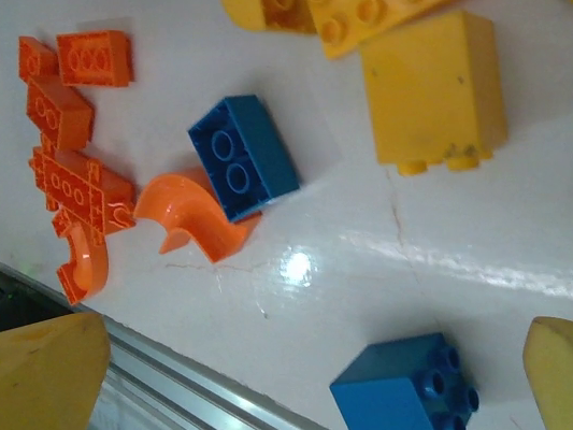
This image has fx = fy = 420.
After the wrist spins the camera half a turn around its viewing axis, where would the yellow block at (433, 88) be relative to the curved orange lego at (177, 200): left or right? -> left
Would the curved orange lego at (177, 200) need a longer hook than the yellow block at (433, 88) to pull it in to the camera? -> yes
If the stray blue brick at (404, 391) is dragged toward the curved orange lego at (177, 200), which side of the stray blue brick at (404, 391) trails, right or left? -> right
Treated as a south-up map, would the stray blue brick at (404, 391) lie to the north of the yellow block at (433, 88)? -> yes
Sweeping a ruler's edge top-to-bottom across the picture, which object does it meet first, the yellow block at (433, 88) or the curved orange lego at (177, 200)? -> the yellow block
